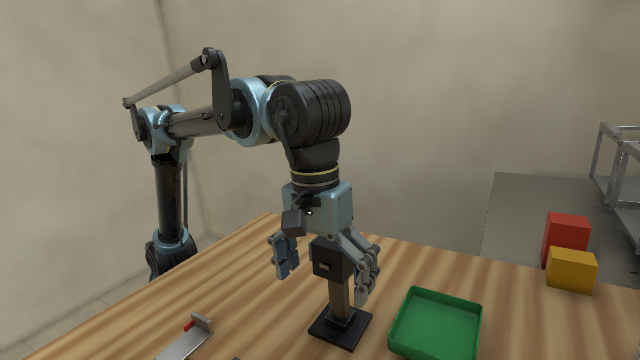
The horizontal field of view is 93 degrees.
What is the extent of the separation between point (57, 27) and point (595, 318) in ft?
8.750

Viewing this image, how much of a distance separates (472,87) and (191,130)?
130.5 cm

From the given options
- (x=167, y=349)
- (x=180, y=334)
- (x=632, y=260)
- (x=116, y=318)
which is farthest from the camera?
(x=632, y=260)

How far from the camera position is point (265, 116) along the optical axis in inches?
14.84

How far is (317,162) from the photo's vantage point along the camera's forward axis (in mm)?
364

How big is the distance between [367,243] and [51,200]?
88.82 inches

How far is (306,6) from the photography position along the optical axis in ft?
5.591

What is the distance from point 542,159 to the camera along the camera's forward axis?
1.362 metres

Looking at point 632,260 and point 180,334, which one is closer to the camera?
point 180,334

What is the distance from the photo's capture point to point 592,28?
1.151m

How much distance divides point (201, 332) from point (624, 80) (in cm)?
162.5

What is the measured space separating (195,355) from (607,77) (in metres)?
1.624

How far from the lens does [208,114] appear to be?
464 mm

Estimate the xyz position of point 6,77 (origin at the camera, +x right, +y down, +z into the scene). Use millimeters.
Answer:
(-1696, -555, 1652)

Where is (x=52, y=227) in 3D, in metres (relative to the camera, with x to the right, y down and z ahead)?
(-1.659, 0.295, 1.894)

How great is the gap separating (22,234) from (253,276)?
189.5cm

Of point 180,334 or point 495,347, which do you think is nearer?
point 495,347

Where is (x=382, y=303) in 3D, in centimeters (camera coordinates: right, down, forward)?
(12.5, 24.7, 61.0)

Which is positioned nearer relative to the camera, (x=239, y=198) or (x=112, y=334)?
(x=112, y=334)

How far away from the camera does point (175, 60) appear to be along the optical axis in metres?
2.398

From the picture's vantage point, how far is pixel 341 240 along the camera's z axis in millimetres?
390

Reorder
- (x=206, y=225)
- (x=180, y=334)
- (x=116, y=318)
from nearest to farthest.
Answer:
1. (x=180, y=334)
2. (x=116, y=318)
3. (x=206, y=225)

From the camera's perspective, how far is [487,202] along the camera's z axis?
1.538 m
